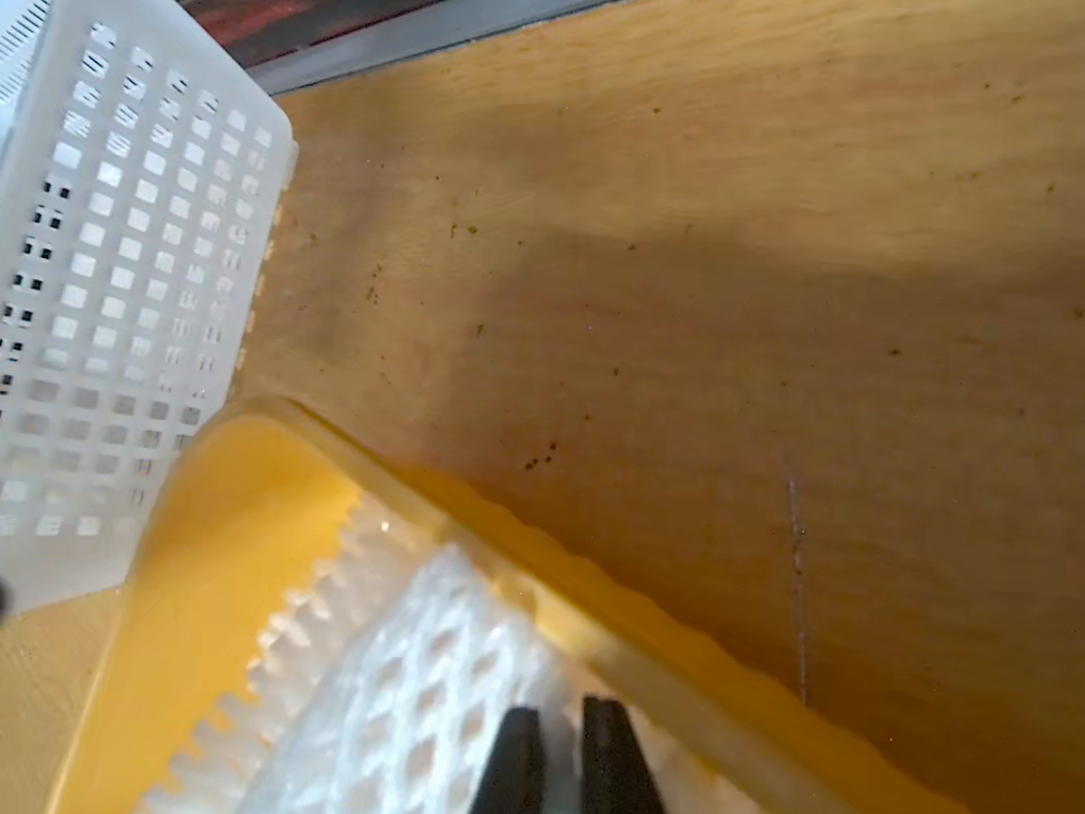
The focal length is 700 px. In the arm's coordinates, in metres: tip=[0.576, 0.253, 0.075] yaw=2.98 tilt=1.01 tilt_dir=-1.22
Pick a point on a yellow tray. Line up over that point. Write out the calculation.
Yellow tray: pixel (260, 494)
Spot straight below the gripper: (551, 740)
Error right in the image ≈ -0.117 m
Error up in the image ≈ 0.045 m
Image right, in the arm's axes = (cos(yaw), sin(yaw)) = (cos(2.98), sin(2.98)) = (-0.987, 0.161)
Image up, in the arm's axes = (-sin(yaw), cos(yaw)) = (-0.161, -0.987)
Move = error right × image right + error up × image up = -0.117 × (-0.987, 0.161) + 0.045 × (-0.161, -0.987) = (0.108, -0.063) m
Target = tip + move = (0.576, 0.253) + (0.108, -0.063) = (0.684, 0.190) m
Distance to move = √(0.108² + (-0.063)²) = 0.125 m
Lined up before the move (within 0.02 m)? 0.125 ≥ 0.02, so no
